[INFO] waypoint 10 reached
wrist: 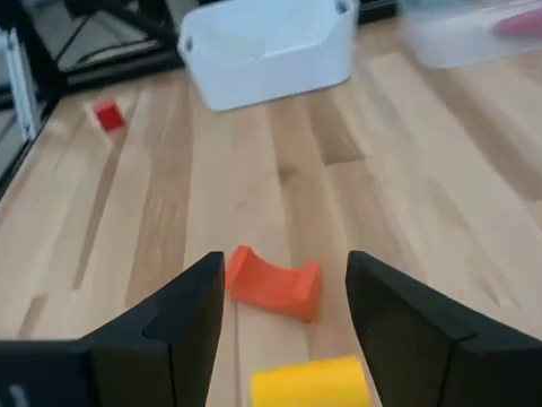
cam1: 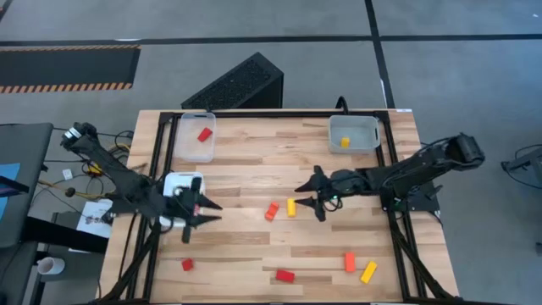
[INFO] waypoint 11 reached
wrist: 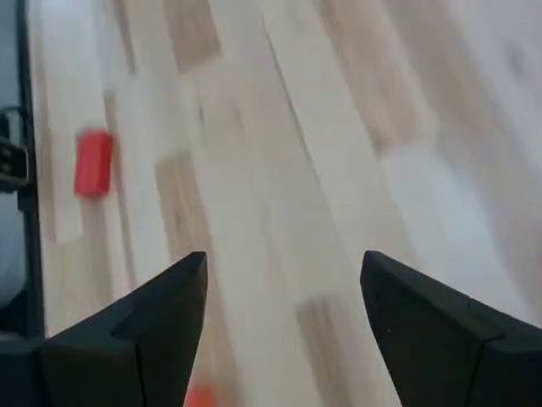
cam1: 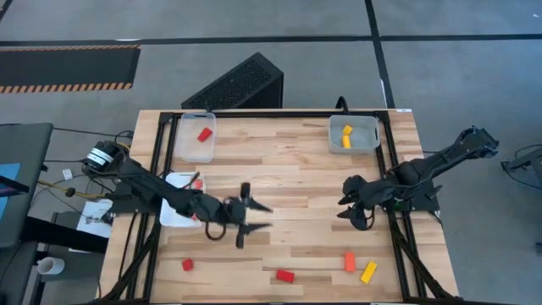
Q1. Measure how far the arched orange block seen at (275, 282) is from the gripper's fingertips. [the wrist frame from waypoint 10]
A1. 14.2 cm

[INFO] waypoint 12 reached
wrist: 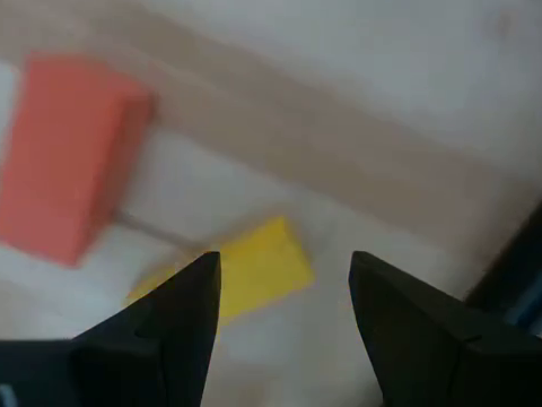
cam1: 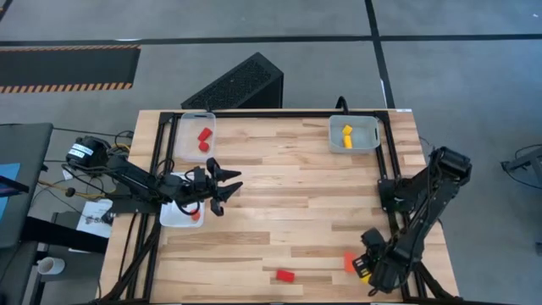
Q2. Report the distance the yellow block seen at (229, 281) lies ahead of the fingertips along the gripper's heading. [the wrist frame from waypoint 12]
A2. 3.5 cm

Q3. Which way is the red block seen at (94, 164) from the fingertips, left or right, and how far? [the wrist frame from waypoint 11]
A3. Left: 15.5 cm

